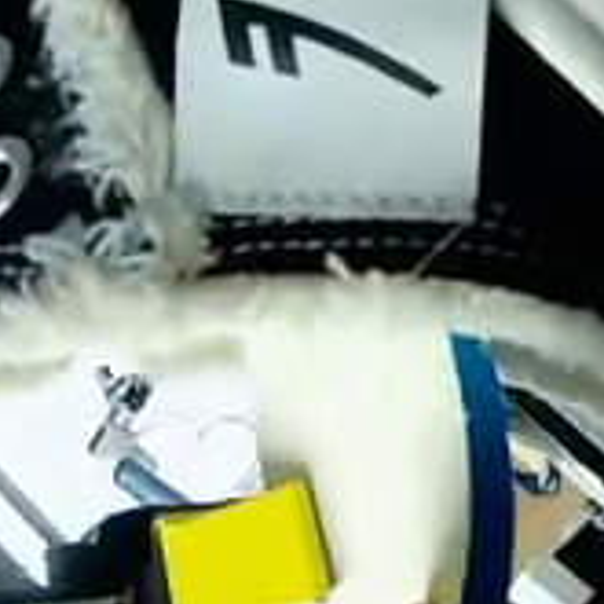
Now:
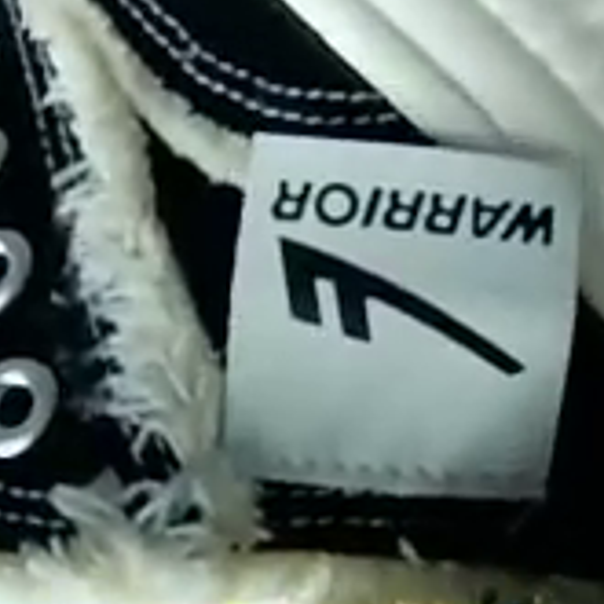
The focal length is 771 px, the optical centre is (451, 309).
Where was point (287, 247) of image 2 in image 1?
[223, 2]
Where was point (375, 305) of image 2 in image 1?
[302, 43]
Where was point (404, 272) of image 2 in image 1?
[327, 12]
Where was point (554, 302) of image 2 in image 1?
[468, 25]
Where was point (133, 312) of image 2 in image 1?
[97, 81]
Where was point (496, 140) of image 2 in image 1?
out of view
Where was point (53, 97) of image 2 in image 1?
out of view
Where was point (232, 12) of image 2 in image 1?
out of view
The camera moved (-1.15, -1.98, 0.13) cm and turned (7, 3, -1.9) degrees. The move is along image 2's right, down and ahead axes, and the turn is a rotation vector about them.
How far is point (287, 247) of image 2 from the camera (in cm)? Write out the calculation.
In image 1: (223, 2)
Lens distortion: too large to triangulate
Estimated depth: about 7.9 cm
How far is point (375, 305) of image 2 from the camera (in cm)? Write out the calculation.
In image 1: (302, 43)
Lens distortion: too large to triangulate
Estimated depth: about 7.9 cm
